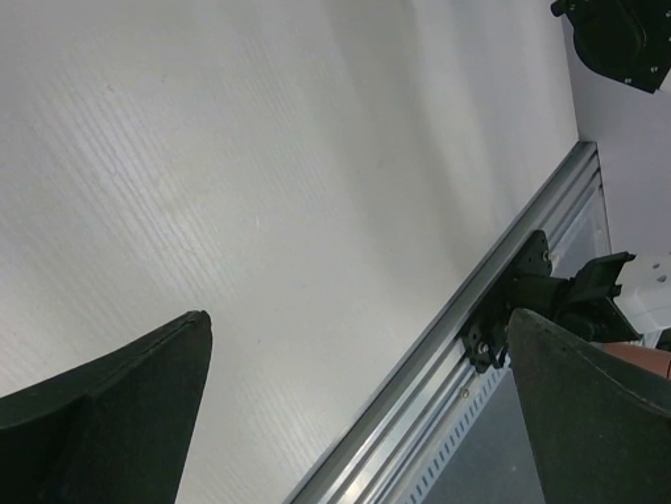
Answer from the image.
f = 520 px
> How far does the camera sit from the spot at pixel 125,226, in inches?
11.5 in.
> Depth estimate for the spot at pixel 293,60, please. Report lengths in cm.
35.8 cm.
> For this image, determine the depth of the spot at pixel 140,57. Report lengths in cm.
28.6 cm.
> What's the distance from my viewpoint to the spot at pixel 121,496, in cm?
9.7 cm.
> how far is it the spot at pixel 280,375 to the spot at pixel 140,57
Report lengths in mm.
229 mm.
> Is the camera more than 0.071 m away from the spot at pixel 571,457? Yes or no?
Yes.
